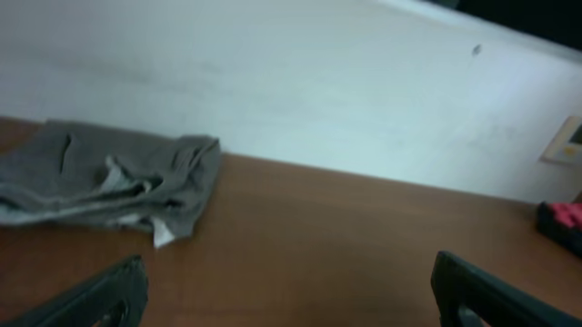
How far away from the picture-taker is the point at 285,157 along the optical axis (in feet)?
2.197

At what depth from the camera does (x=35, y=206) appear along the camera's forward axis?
0.333 metres

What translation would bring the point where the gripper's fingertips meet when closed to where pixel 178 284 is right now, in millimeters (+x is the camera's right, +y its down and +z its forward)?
(-127, 102, 235)

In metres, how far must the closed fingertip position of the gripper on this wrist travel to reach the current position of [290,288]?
0.297

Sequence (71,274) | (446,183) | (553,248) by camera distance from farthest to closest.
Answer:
(446,183) → (553,248) → (71,274)

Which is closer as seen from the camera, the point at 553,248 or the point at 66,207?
the point at 66,207

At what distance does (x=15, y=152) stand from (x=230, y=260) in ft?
1.061

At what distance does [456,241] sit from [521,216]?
33.3 centimetres

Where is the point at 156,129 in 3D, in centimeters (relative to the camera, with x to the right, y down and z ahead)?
(-27.4, -7.0, 59.6)

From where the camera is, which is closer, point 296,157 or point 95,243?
point 95,243

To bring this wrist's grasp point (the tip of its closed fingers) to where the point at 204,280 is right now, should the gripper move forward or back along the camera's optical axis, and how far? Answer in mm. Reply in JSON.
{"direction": "forward", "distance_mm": 250}

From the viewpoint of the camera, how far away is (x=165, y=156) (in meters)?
0.497

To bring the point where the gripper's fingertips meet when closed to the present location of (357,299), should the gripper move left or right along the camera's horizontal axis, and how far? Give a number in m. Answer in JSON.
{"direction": "right", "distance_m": 0.085}

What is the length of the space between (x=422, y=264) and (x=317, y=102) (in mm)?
363

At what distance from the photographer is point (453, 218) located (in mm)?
643

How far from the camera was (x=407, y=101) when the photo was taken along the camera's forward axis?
25.67 inches

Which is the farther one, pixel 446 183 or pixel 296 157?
pixel 446 183

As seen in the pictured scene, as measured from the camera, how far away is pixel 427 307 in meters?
0.396

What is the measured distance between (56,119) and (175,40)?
0.279 meters

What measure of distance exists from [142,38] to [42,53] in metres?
0.171

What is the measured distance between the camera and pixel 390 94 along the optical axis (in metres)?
0.639

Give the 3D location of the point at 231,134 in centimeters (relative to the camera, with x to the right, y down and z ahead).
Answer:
(-12.8, -6.2, 62.6)

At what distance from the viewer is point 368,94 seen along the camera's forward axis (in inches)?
24.84

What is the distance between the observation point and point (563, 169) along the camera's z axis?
0.820m

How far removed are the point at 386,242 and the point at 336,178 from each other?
20.7cm

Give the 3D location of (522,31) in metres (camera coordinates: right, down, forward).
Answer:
(0.498, -0.287, 0.631)

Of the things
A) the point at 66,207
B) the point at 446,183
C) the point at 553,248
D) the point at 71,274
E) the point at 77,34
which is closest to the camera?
the point at 71,274
